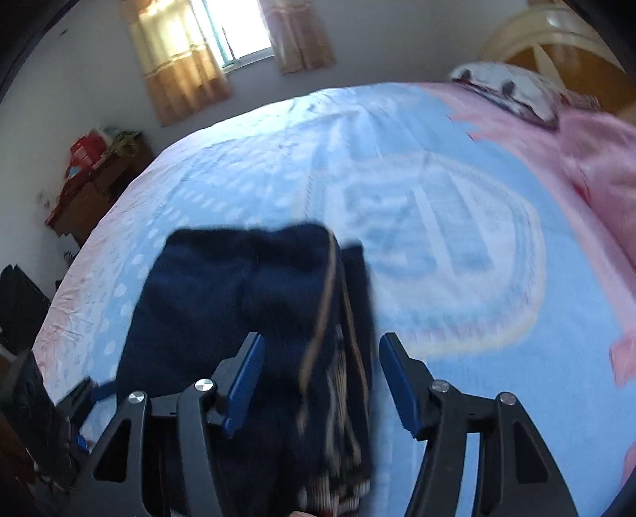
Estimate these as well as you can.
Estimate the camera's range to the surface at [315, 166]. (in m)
0.376 meters.
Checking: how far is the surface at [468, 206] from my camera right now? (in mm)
About 245 millimeters.
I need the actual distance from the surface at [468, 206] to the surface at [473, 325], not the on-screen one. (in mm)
Approximately 155 millimeters.
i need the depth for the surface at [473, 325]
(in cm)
That's 16.6 centimeters.
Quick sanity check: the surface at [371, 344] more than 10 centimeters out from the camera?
yes
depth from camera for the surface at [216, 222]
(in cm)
34.2 centimeters.
